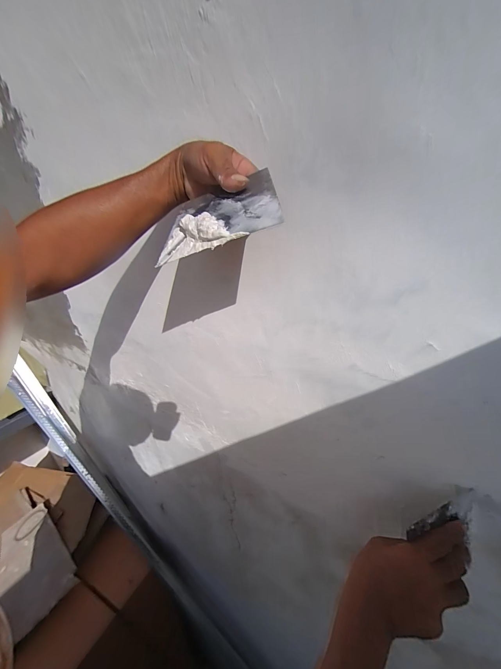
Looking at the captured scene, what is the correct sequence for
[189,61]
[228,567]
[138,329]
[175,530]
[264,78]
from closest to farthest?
1. [264,78]
2. [189,61]
3. [138,329]
4. [228,567]
5. [175,530]

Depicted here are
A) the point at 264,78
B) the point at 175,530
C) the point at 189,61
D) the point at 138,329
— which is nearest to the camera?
the point at 264,78

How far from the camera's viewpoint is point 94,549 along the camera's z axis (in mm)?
1100

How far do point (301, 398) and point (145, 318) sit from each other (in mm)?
359

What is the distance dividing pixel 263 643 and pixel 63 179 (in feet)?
5.658

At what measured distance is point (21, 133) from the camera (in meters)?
0.554

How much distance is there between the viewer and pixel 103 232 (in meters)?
0.322

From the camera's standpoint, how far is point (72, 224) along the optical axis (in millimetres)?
308

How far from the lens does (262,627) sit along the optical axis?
1029mm

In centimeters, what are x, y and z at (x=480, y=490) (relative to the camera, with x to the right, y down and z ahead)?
(27.1, 18.3, 31.6)

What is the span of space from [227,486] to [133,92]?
2.659ft

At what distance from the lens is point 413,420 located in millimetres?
333

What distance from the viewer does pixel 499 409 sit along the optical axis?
28.2 cm

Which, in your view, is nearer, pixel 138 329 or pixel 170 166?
pixel 170 166

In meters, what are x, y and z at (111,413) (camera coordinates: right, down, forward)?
(-0.509, 0.289, 0.979)

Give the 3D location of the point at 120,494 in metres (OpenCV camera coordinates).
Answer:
(-0.599, 0.738, 1.235)

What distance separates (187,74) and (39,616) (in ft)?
5.223

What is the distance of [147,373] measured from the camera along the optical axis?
68.5cm

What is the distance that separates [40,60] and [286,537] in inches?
41.04

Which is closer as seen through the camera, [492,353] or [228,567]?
[492,353]

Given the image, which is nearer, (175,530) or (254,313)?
(254,313)

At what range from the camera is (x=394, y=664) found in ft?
2.034

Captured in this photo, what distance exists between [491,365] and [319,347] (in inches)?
7.06
